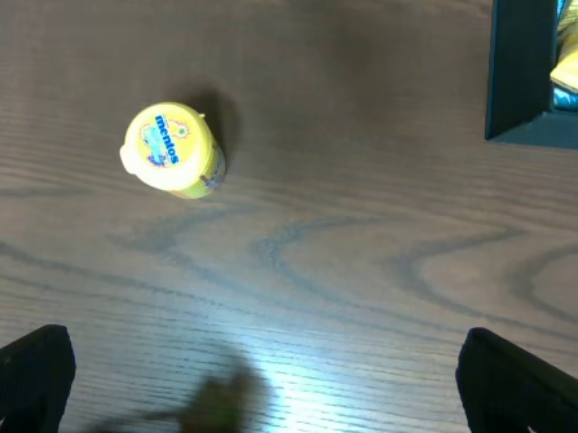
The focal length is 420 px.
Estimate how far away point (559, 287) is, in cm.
33.3
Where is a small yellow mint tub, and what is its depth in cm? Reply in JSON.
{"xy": [171, 150], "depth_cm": 26.2}
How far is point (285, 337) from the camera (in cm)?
33.8
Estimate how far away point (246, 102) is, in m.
0.36
